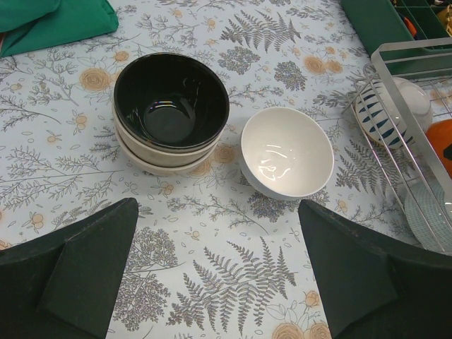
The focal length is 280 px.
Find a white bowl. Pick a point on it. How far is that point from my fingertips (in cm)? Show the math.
Where the fingertips would meet: pixel (217, 205), depth ~ 14.9 cm
White bowl: pixel (287, 158), depth ~ 36.6 cm
Forward = object depth - fingertip depth = 36.6 - 14.9 = 21.7 cm
Right of the fingertips ~ 9.0 cm
Down from the fingertips ~ -3.6 cm
Straight-line distance = sqrt(forward**2 + right**2 + down**2) = sqrt(21.7**2 + 9.0**2 + (-3.6)**2) = 23.8 cm
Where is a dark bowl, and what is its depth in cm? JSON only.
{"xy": [171, 102], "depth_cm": 31.4}
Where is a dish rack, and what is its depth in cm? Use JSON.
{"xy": [424, 70], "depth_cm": 48.0}
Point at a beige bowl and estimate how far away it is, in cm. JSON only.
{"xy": [151, 155], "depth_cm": 26.4}
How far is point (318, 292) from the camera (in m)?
0.34
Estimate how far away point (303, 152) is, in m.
0.36
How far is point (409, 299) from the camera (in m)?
0.06
